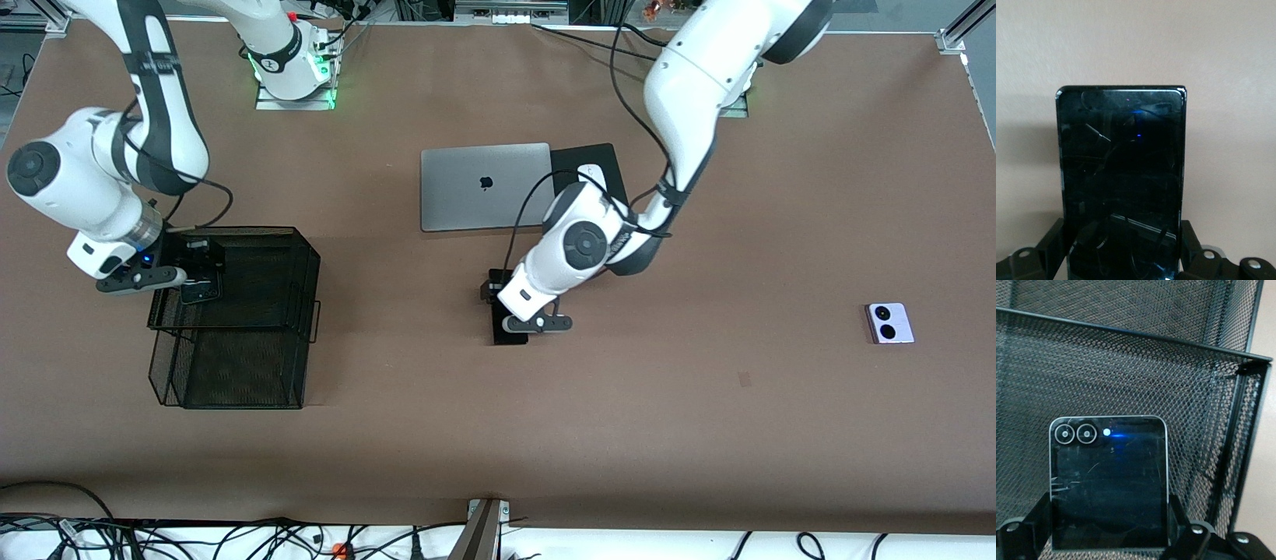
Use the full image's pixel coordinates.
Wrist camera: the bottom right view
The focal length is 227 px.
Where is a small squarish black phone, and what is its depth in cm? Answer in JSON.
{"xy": [1108, 481], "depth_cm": 13.8}
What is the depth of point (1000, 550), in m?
0.097
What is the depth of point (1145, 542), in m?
0.137
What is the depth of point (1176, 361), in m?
0.274
